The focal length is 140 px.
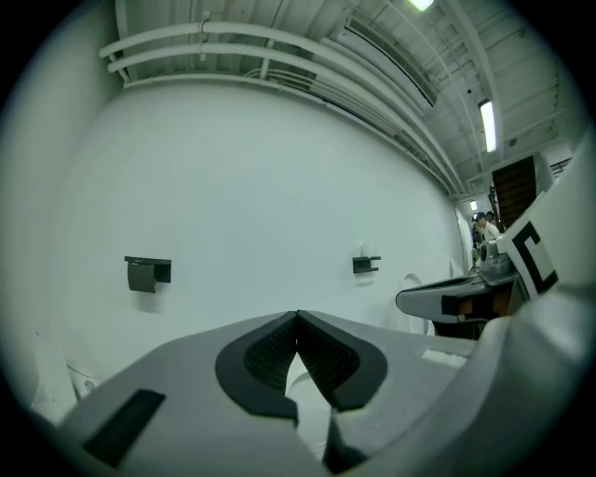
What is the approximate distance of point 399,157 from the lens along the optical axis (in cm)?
148.6

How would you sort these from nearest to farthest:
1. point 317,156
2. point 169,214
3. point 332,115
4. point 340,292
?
point 169,214, point 340,292, point 317,156, point 332,115

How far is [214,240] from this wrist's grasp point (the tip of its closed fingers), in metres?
0.602

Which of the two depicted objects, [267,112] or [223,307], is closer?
[223,307]

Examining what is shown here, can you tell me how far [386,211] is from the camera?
1086mm

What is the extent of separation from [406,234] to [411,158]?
4.889 feet

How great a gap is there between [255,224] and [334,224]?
46.4cm

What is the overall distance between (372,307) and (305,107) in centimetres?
172.8

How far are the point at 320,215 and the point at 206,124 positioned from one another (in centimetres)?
93.1

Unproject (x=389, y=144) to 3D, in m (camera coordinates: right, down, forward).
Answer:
(1.231, -1.253, 1.473)

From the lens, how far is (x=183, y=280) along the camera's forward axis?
0.495 m

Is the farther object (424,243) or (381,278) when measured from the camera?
(424,243)

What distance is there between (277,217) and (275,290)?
1.180 feet

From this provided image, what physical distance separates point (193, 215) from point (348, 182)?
100.1 centimetres

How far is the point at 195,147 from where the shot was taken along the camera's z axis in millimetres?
601

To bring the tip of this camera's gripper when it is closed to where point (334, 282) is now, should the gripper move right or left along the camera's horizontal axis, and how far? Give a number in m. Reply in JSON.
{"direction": "right", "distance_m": 0.204}

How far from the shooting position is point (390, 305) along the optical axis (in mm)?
909

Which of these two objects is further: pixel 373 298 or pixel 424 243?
pixel 424 243

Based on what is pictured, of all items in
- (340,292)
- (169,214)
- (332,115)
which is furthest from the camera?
(332,115)

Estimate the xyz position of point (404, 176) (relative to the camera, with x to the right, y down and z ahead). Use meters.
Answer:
(1.327, -0.769, 1.412)

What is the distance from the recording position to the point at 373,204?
1.028 metres

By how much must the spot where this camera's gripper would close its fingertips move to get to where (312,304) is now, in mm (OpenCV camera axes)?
(70, 288, 579)

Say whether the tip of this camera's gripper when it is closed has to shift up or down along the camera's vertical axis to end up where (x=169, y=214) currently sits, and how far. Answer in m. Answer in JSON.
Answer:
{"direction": "up", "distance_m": 0.163}

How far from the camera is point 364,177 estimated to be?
1056mm

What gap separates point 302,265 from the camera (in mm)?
711

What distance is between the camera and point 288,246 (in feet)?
2.302

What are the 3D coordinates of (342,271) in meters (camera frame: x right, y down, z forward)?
(0.263, 0.194, 0.794)
